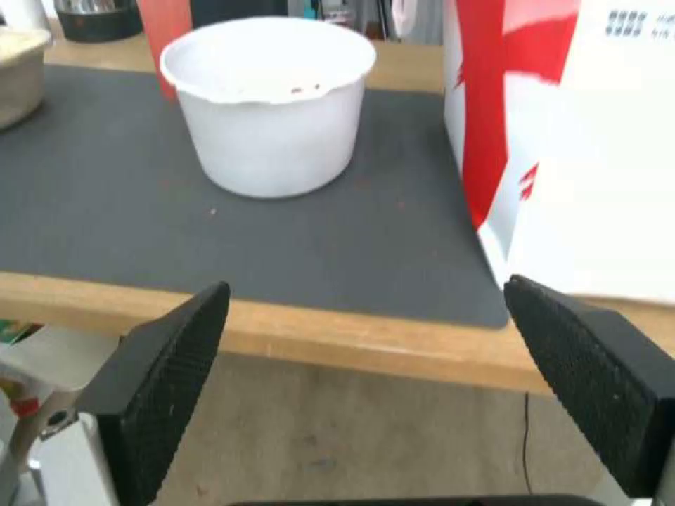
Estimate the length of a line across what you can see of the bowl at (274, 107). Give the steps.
Actual span: about 18.0 cm
Endpoints: (181, 107), (360, 107)
Span in pixels = 360 - 181 = 179 px
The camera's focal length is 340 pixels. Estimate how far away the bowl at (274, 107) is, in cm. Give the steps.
Depth = focal length * actual span / span in pixels = 340 * 18.0 / 179 = 34.2 cm
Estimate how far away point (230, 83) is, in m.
0.465
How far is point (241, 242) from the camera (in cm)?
32.5
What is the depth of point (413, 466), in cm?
101.1
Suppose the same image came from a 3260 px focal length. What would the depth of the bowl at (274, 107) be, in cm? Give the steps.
Depth = focal length * actual span / span in pixels = 3260 * 18.0 / 179 = 327.8 cm
